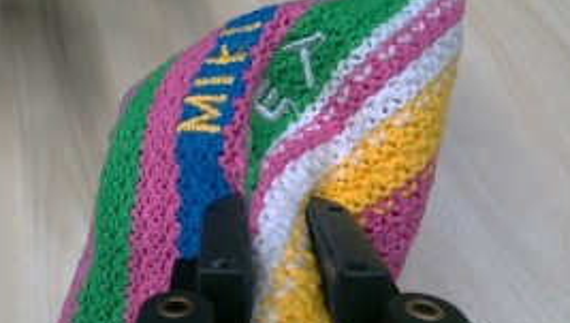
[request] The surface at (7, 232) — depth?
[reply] 19.0 cm
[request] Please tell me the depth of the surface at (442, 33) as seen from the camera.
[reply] 10.9 cm
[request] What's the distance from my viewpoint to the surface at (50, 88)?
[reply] 22.9 cm
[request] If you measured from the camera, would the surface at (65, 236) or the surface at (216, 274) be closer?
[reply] the surface at (216, 274)
